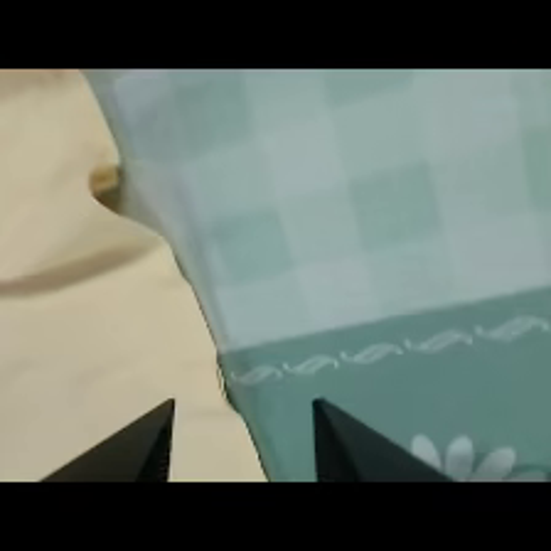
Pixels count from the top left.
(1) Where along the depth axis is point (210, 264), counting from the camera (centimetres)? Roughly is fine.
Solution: 35 cm
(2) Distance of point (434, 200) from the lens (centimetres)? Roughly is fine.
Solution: 29 cm
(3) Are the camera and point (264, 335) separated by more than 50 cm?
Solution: no
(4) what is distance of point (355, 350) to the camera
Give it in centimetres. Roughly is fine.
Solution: 33 cm
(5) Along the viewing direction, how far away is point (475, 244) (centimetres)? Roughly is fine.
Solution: 29 cm
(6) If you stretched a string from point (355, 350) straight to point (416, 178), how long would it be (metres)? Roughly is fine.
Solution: 0.10 m
